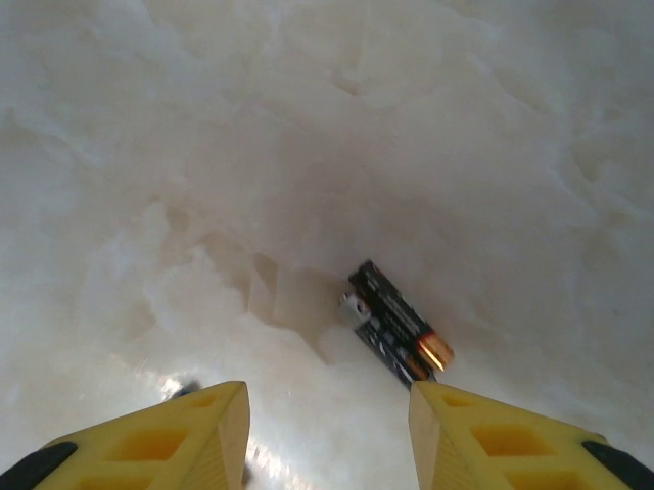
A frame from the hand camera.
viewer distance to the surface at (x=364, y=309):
13.2 centimeters
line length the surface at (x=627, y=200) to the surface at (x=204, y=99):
15.1 centimeters
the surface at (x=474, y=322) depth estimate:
13.9 centimeters
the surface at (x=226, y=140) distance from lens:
14.2 centimeters
